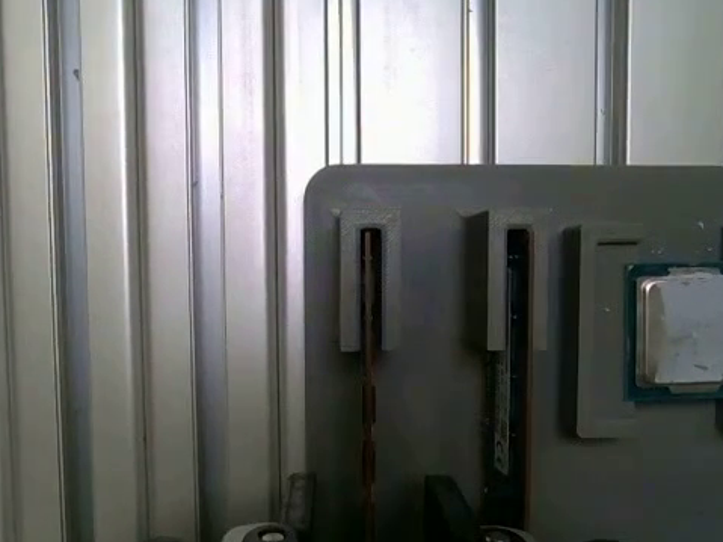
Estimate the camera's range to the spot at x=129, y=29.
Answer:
About 16.9 cm from the camera.
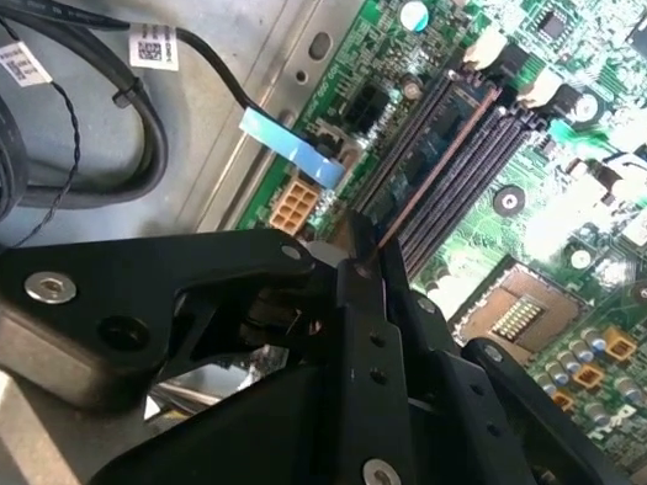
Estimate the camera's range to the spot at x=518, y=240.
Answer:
About 18.2 cm from the camera.
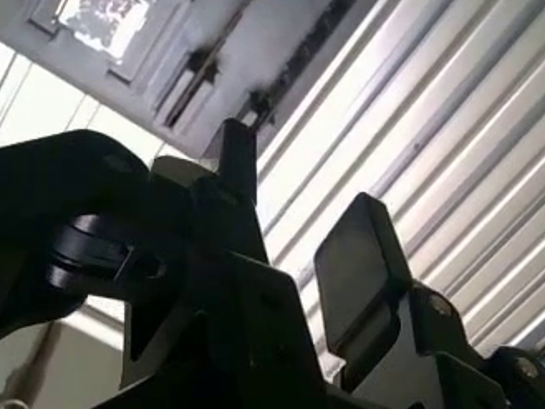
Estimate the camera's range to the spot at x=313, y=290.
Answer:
About 40.0 cm from the camera.
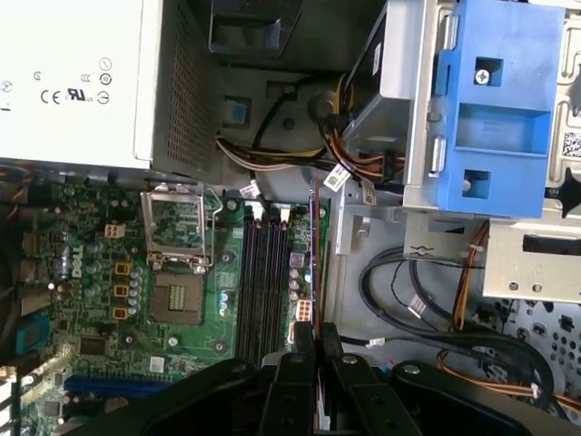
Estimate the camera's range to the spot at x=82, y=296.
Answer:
About 29.3 cm from the camera.
